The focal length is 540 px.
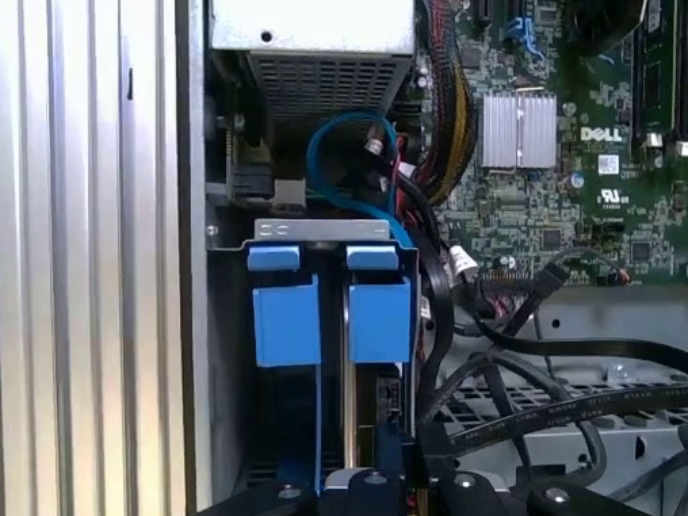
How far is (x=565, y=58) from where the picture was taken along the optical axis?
316 millimetres

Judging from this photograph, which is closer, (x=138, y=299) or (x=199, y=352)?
(x=199, y=352)

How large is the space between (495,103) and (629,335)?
17.2 centimetres

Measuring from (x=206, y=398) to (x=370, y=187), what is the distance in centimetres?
12.6

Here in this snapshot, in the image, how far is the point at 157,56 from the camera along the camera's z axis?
32.7 cm

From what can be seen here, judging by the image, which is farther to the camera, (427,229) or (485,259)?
(485,259)

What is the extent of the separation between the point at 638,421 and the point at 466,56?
0.218 m

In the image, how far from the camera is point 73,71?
0.323 m

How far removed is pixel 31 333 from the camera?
320 millimetres

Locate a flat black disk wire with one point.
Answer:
(581, 404)

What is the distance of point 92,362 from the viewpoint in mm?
323

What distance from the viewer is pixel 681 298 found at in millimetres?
336

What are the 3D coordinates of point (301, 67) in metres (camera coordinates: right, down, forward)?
(-0.014, -0.062, 0.177)

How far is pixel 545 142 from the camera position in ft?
1.016

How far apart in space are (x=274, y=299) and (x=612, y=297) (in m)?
0.252

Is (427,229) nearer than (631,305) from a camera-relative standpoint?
Yes

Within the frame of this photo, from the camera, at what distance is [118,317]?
0.324m

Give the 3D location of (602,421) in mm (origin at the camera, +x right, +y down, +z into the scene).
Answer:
(125, 80, 251)
